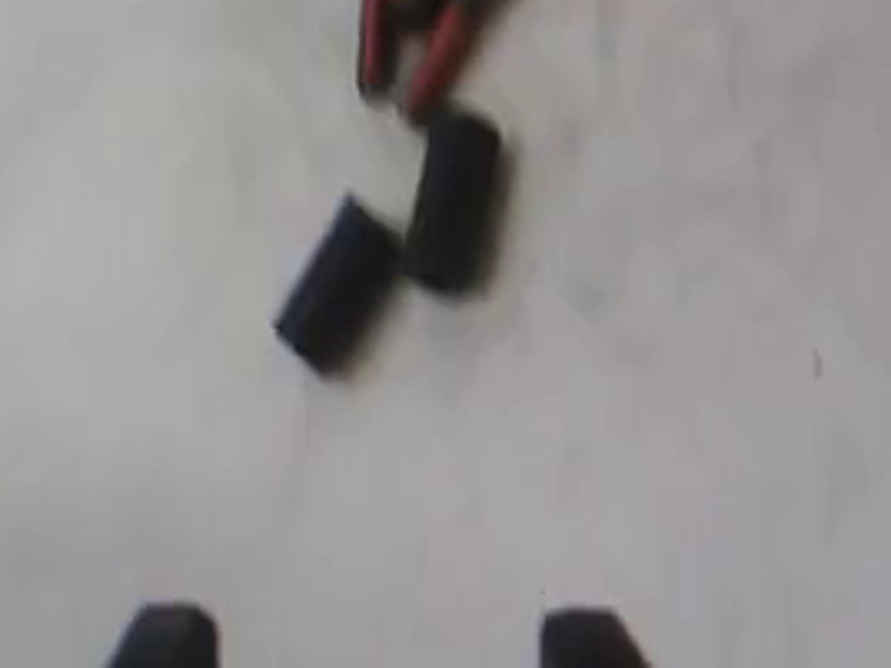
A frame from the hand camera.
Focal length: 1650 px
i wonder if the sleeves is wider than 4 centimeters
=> No.
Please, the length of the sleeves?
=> 3.8 centimeters.
